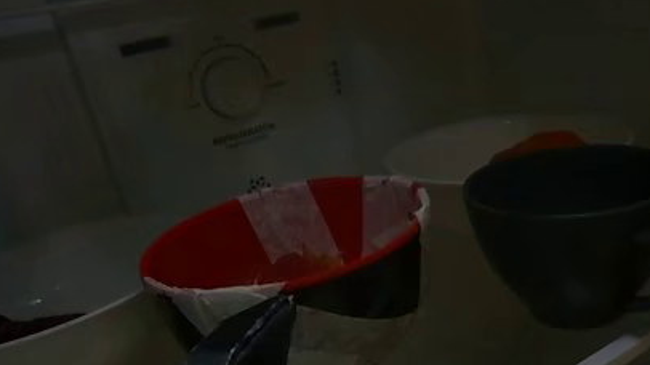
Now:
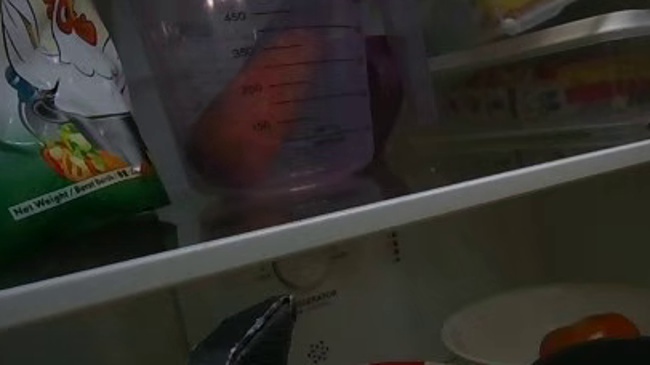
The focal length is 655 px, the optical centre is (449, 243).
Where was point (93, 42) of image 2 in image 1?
out of view
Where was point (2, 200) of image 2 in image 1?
out of view
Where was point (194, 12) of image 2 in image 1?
out of view
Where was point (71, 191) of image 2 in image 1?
out of view
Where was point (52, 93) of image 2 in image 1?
out of view
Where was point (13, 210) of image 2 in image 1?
out of view
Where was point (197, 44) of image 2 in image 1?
out of view
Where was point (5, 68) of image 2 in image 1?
out of view
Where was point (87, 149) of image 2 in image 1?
out of view
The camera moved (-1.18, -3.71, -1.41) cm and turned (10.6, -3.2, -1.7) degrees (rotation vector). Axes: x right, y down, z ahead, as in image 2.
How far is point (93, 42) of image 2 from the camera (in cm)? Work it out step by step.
In image 1: out of view, so can't triangulate
Depth by eye ≈ 20.9 cm
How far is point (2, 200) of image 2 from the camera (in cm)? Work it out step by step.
In image 1: out of view, so can't triangulate
Depth by eye ≈ 16.0 cm
